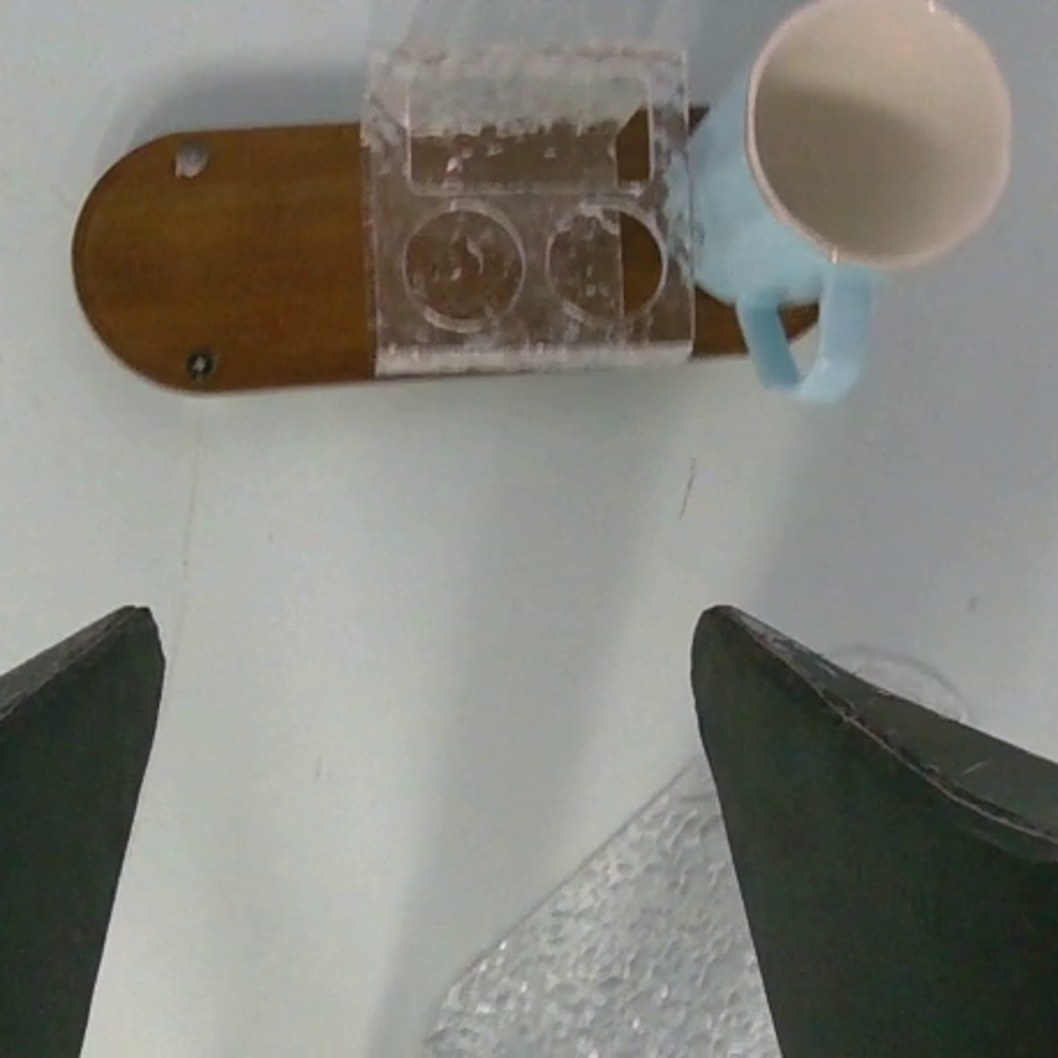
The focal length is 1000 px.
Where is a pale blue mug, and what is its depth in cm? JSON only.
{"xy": [848, 151], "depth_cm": 32.6}
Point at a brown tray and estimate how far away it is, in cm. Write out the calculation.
Position in the image: (218, 250)
Edge pixels: (211, 130), (230, 390)
Size in the image = sqrt((230 - 211)**2 + (390 - 130)**2) = 261 px
Actual size ~ 9.9 cm
Distance from the camera = focal length * actual size / size in the image = 1000 * 9.9 / 261 = 37.9 cm
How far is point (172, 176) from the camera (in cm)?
37.4
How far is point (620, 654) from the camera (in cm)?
41.9
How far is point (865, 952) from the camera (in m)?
0.091
